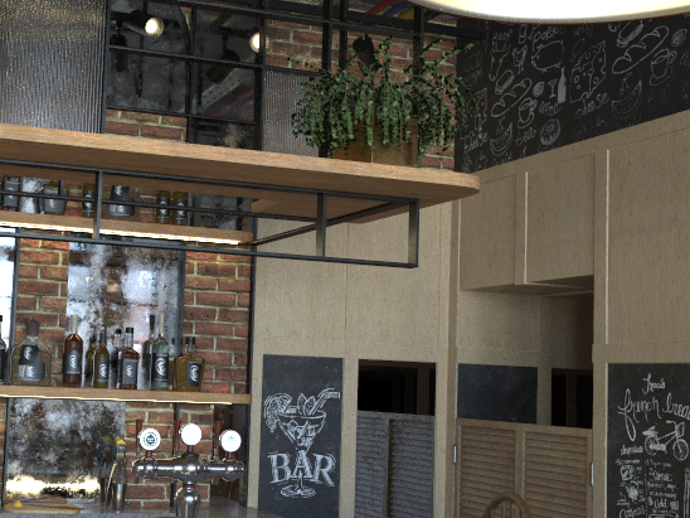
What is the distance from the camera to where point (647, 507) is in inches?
162

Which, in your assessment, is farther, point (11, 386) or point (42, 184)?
point (42, 184)

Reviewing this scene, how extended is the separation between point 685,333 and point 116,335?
87.3 inches

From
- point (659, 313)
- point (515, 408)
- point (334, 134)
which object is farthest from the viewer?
point (515, 408)

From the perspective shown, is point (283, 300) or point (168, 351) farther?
point (283, 300)

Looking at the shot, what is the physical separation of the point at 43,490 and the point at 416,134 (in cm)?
222

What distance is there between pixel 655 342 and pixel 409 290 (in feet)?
4.62

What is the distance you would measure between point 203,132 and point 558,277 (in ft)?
5.35

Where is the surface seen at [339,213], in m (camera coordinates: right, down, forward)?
(-0.02, -0.16, 4.02)

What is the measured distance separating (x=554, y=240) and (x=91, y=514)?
2179mm

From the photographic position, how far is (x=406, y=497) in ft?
17.1

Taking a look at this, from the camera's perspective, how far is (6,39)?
3142mm

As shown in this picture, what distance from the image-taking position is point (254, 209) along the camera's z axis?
4.03 metres

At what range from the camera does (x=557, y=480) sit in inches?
181

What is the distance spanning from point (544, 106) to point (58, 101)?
2.36 meters

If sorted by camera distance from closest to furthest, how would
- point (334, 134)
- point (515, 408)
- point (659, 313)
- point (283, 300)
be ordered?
point (334, 134) < point (659, 313) < point (283, 300) < point (515, 408)

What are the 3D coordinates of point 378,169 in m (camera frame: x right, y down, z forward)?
(0.09, -0.26, 3.31)

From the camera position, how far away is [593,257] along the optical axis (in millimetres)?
4483

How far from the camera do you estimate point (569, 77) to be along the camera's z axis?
473 centimetres

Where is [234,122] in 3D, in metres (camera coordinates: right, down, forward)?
(-0.50, -0.61, 4.97)

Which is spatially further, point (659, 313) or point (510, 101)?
point (510, 101)

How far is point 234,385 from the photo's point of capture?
4879mm

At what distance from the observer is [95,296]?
15.2 feet
